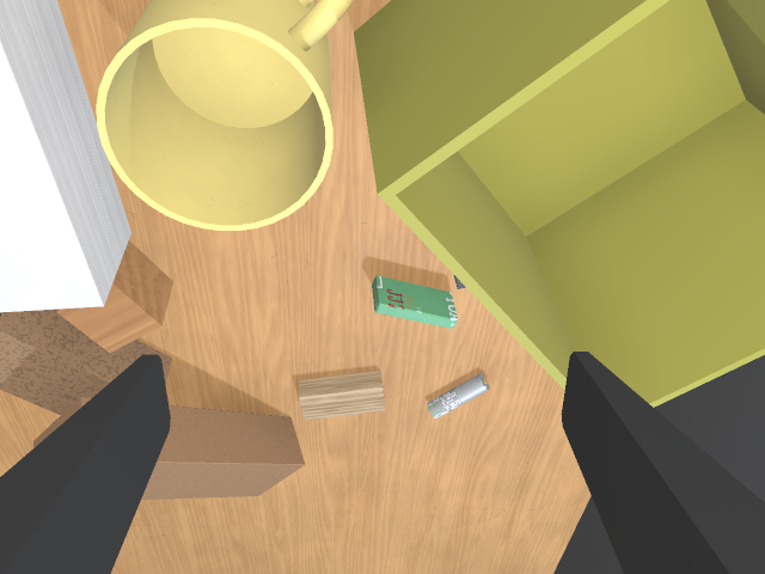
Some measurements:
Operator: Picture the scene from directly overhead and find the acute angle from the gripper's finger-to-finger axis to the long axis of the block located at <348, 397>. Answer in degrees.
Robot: 5 deg
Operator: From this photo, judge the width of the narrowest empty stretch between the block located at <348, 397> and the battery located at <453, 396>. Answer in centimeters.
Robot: 3.5 centimeters
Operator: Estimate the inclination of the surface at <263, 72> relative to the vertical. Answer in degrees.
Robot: 90 deg
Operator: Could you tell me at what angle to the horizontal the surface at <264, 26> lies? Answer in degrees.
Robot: 90 deg
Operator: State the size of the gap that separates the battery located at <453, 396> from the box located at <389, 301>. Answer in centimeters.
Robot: 8.0 centimeters
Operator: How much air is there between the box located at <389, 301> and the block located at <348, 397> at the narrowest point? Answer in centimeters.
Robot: 7.9 centimeters
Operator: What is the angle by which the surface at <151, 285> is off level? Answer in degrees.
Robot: 90 deg
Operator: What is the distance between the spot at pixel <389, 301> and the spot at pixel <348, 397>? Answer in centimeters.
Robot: 10.6 centimeters
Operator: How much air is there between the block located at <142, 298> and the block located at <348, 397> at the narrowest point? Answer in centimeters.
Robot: 12.5 centimeters
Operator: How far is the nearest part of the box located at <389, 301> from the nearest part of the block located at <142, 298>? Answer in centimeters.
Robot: 12.8 centimeters
